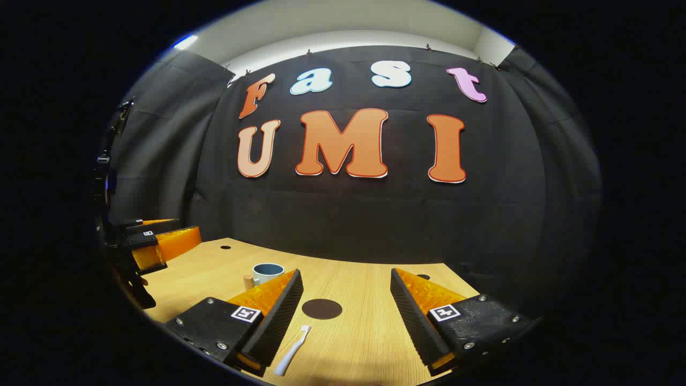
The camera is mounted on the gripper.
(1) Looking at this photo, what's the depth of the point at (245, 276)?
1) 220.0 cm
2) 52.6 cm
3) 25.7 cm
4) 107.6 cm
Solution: 3) 25.7 cm
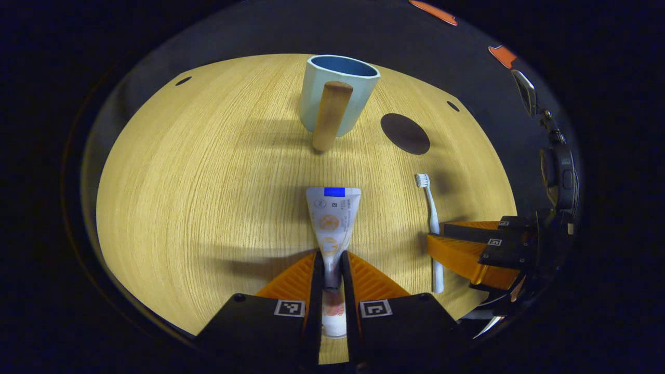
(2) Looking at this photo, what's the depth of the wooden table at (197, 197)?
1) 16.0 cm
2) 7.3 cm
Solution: 1) 16.0 cm
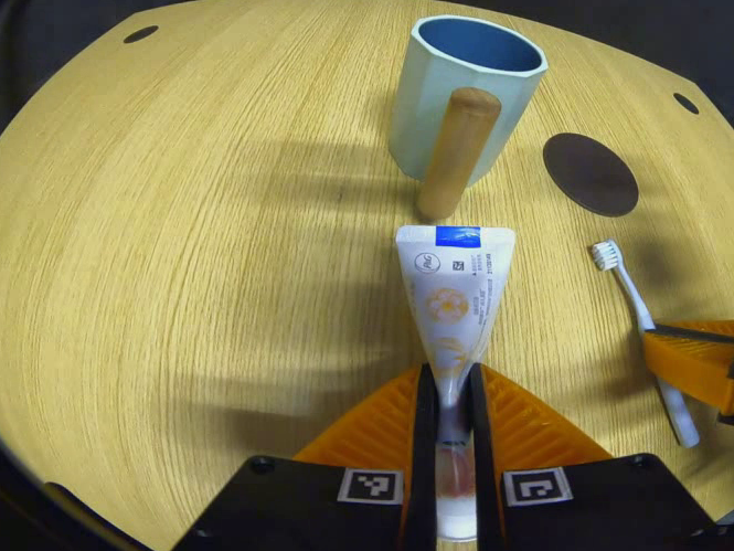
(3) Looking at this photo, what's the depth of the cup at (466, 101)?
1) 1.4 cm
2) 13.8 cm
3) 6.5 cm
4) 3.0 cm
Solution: 2) 13.8 cm
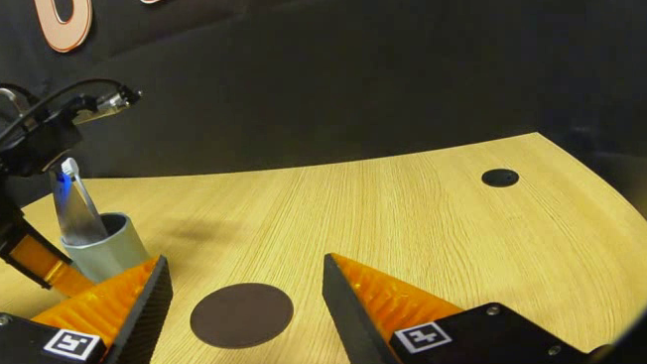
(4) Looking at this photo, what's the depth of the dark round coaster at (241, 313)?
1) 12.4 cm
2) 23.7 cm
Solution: 2) 23.7 cm
